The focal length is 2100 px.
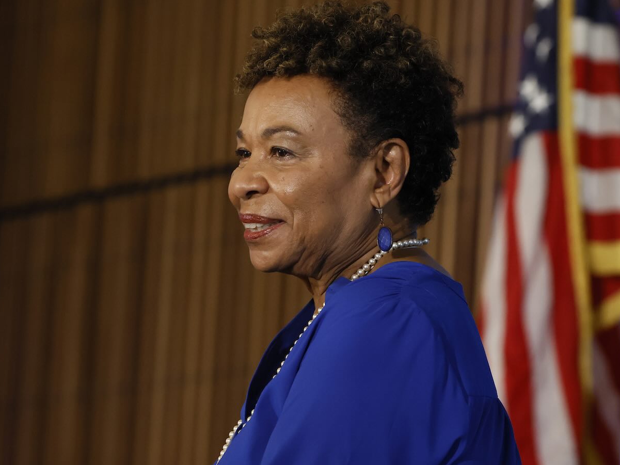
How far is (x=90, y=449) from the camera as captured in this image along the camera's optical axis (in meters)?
9.83

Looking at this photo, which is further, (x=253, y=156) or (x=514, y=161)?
(x=514, y=161)

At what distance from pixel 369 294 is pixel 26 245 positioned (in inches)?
314

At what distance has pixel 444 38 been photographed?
7.98 meters

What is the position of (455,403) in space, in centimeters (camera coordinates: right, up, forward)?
(19, -23, 282)

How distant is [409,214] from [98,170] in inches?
267

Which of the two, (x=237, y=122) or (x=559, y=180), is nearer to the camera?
(x=559, y=180)

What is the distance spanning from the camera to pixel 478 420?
291cm

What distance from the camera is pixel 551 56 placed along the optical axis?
22.1 feet

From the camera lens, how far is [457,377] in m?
2.86

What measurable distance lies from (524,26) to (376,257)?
4088 millimetres

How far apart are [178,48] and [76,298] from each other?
1.33 metres

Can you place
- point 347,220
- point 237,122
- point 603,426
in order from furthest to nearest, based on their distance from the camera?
point 237,122, point 603,426, point 347,220

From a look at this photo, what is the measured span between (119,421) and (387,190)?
6250 millimetres

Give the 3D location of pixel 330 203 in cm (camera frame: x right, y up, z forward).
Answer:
(3, 5, 348)

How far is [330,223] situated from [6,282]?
750 centimetres

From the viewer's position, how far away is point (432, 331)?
2.83m

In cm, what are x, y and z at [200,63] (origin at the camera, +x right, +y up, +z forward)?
(-50, 78, 964)

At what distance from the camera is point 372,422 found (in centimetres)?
272

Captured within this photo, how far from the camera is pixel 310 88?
11.4 ft

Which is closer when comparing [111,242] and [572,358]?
[572,358]

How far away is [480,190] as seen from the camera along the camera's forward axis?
24.7ft

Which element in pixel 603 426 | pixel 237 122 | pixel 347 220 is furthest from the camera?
pixel 237 122
